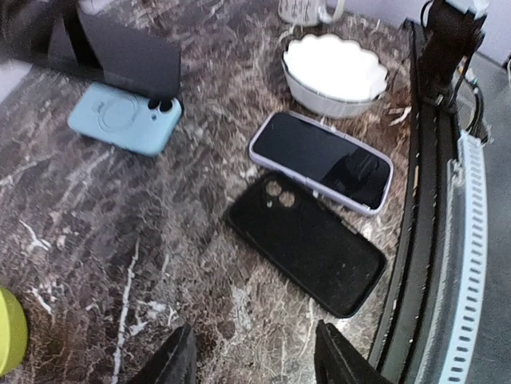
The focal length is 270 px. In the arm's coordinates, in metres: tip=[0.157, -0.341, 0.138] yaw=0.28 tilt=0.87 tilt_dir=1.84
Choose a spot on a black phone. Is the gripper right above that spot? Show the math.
Black phone: pixel (307, 242)
Going straight down, the gripper lands at: (254, 327)
Error right in the picture: about 0.051 m
Error up in the picture: about 0.075 m
Picture right, in the arm's axes = (cos(yaw), sin(yaw)) = (cos(0.28), sin(0.28)) = (0.961, 0.276)
Picture up, in the arm's axes = (-sin(yaw), cos(yaw)) = (-0.276, 0.961)
Move = error right * picture right + error up * picture up = 0.051 * (0.961, 0.276) + 0.075 * (-0.276, 0.961) = (0.028, 0.086) m
Target = tip + move = (0.157, -0.341) + (0.028, 0.086) = (0.185, -0.255) m
Length of the move = sqrt(0.028^2 + 0.086^2) = 0.090 m
Lined up (within 0.02 m)? 0.090 >= 0.02, so no
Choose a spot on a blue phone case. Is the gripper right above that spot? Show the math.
Blue phone case: pixel (136, 123)
Going straight down, the gripper lands at: (254, 327)
Error right in the picture: about -0.134 m
Error up in the picture: about 0.213 m
Picture right, in the arm's axes = (cos(yaw), sin(yaw)) = (cos(0.28), sin(0.28)) = (0.961, 0.276)
Picture up, in the arm's axes = (-sin(yaw), cos(yaw)) = (-0.276, 0.961)
Move = error right * picture right + error up * picture up = -0.134 * (0.961, 0.276) + 0.213 * (-0.276, 0.961) = (-0.188, 0.168) m
Target = tip + move = (0.157, -0.341) + (-0.188, 0.168) = (-0.031, -0.173) m
Length of the move = sqrt((-0.188)^2 + 0.168^2) = 0.252 m
Lined up (within 0.02 m)? 0.252 >= 0.02, so no
